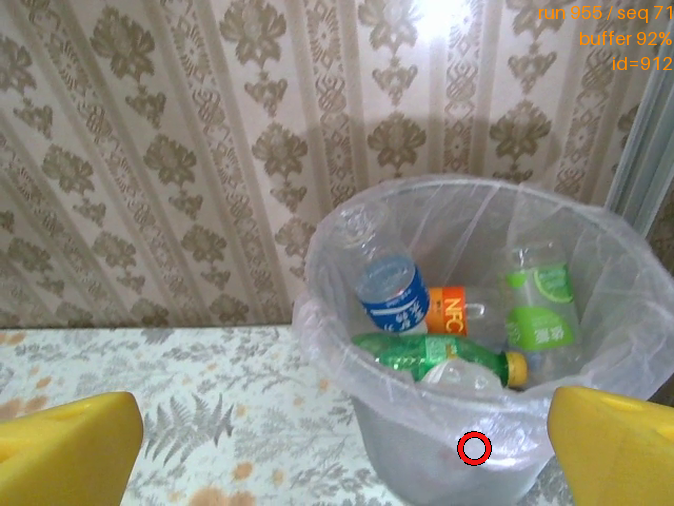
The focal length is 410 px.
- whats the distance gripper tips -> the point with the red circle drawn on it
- Around 19.6 cm
